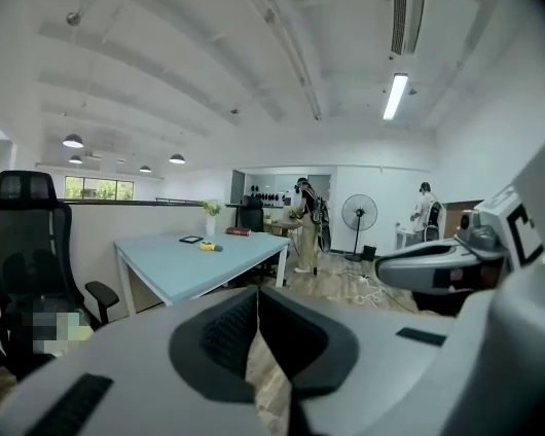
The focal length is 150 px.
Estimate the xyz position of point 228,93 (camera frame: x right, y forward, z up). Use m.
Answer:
(-0.961, 2.893, 2.932)

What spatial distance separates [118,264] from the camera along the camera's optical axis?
0.727 metres

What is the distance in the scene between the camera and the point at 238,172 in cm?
528.6

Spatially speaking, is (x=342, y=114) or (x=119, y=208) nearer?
(x=119, y=208)

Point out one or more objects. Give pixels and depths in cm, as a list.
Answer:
- fan (206,245): 85.9 cm

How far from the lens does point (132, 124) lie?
3179 mm

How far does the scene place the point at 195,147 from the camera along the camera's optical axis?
505.4 cm

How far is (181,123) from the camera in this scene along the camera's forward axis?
12.292 ft

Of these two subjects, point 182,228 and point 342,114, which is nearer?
point 182,228

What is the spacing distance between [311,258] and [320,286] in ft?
1.817

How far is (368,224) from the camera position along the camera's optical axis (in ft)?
10.136

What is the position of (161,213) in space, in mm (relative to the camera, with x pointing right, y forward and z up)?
(-869, 1044, 28)

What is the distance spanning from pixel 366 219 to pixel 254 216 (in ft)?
8.111

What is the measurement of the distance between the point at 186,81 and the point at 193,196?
12.364 feet

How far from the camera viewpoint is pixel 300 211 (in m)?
2.363

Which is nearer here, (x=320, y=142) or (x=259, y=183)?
(x=320, y=142)

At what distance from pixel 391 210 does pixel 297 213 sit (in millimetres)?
2381

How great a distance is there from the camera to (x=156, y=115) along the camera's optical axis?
3.076m
